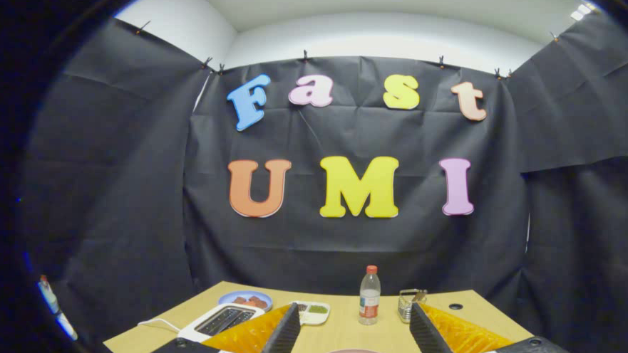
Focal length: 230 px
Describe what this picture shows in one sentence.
A gripper reaches toward a light wooden table holding a bottle, a laptop-like device, a plate and other small items, in front of black curtains decorated with colourful letters.
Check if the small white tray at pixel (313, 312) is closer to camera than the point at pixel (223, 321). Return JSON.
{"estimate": false}
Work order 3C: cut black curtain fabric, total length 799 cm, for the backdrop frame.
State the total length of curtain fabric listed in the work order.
The work order lists a total length of 799 cm.
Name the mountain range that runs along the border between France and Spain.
The Pyrenees
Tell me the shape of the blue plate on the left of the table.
Round
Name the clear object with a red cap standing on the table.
A plastic bottle
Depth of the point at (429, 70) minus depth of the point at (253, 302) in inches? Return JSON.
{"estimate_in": 15.8}
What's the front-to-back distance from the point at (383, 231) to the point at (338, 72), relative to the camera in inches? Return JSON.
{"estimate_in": 7.5}
